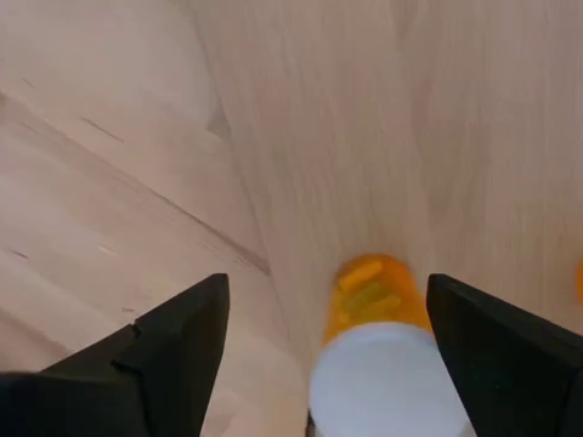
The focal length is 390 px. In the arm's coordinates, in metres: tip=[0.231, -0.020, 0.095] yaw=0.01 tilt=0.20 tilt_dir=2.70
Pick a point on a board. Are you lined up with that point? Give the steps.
Board: at (493, 109)
Where the gripper would land: (344, 228)
Error right in the image: about 0.052 m
Error up in the image: about 0.048 m
Image right, in the arm's axes = (cos(yaw), sin(yaw)) = (cos(0.01), sin(0.01)) = (1.000, 0.010)
Image up, in the arm's axes = (-sin(yaw), cos(yaw)) = (-0.010, 1.000)
Move = error right * image right + error up * image up = 0.052 * (1.000, 0.010) + 0.048 * (-0.010, 1.000) = (0.052, 0.049) m
Target = tip + move = (0.231, -0.020) + (0.052, 0.049) = (0.283, 0.029) m
Distance to move = sqrt(0.052^2 + 0.049^2) = 0.071 m
Lined up (within 0.02 m)? 0.071 >= 0.02, so no
